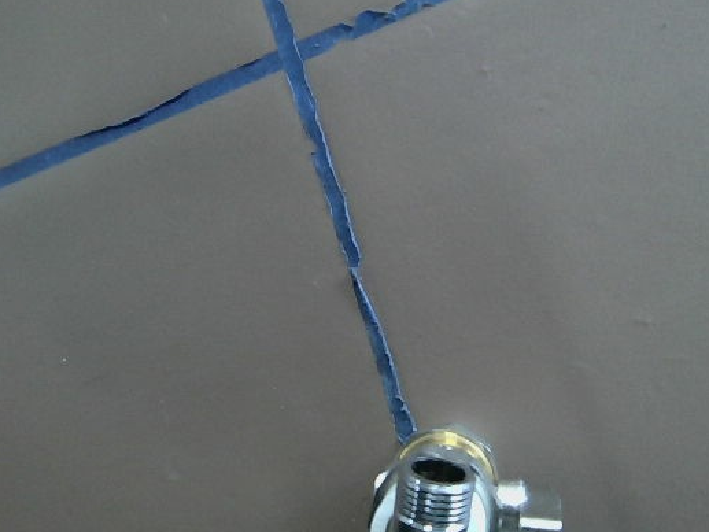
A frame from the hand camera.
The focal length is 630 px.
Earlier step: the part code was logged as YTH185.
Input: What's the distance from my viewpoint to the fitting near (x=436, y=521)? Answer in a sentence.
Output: Measured from the camera, the fitting near (x=436, y=521) is 17.4 cm away.
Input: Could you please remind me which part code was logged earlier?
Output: It was YTH185.
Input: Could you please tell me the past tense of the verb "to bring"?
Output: The past tense of "to bring" is "brought".
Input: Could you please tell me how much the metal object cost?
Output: Sorry, the photo can't show that.
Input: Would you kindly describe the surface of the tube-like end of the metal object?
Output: It has ridged rings around it, like screw threads.
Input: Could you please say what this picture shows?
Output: The picture shows a shiny metal fitting at the bottom edge of a grey-brown surface, with strips of blue tape crossing near the top.
